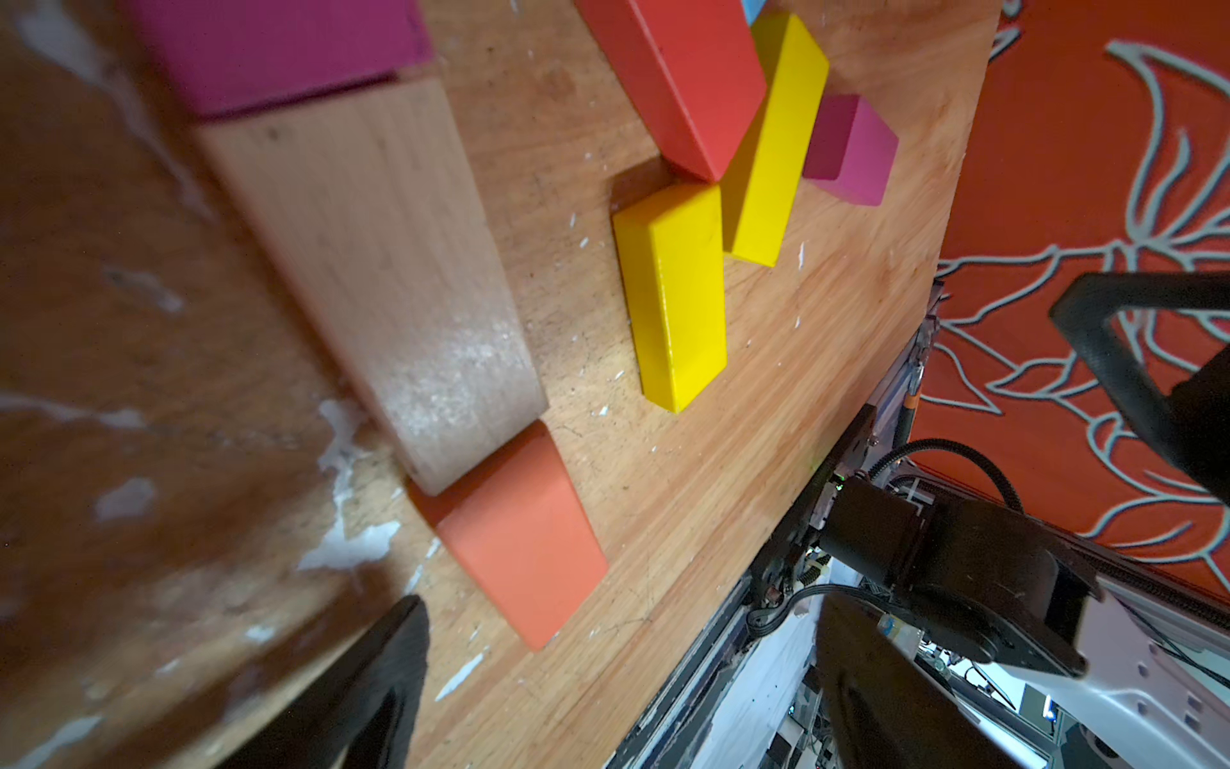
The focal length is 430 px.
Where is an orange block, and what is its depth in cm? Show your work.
Pixel: (510, 521)
Opposite edges: (468, 573), (584, 510)
Size in the image = √((584 - 468)² + (573 - 510)²) = 132 px
True size ≈ 3.1 cm
Distance from the camera = focal length · true size / size in the image = 430 · 3.1 / 132 = 10.1 cm
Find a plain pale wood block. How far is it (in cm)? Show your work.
Pixel: (348, 177)
Opposite edges: (309, 316), (483, 211)
Size in the image = √((483 - 309)² + (316 - 211)²) = 203 px
True size ≈ 2.9 cm
Distance from the camera = focal length · true size / size in the image = 430 · 2.9 / 203 = 6.1 cm
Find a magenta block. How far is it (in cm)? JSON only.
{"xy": [245, 54], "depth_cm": 4.8}
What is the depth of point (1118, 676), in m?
0.247
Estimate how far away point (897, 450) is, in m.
0.443
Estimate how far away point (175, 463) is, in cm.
6.3
